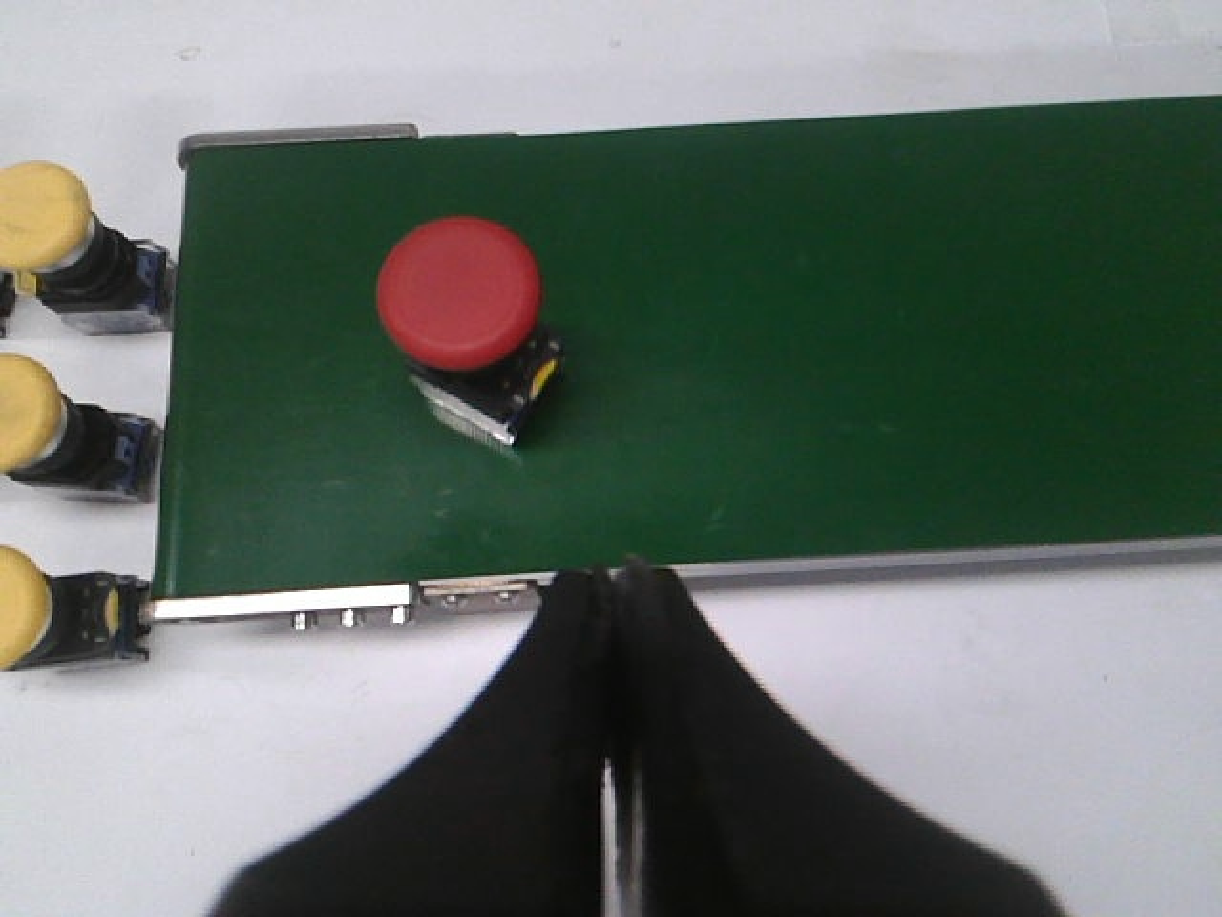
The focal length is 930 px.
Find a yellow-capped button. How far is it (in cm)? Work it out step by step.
Pixel: (44, 199)
Opposite edges: (45, 163), (45, 266)
Size in pixels = 266 − 163 = 103 px
Real size ≈ 3.4 cm
Depth = focal length × real size / size in pixels = 930 × 3.4 / 103 = 30.7 cm
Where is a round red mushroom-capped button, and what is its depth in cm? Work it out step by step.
Pixel: (461, 287)
Opposite edges: (377, 293), (539, 293)
Size in pixels = 539 − 377 = 162 px
Real size ≈ 4.0 cm
Depth = focal length × real size / size in pixels = 930 × 4.0 / 162 = 23.0 cm
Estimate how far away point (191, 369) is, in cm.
29.0
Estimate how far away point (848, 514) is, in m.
0.28
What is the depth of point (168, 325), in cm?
36.2
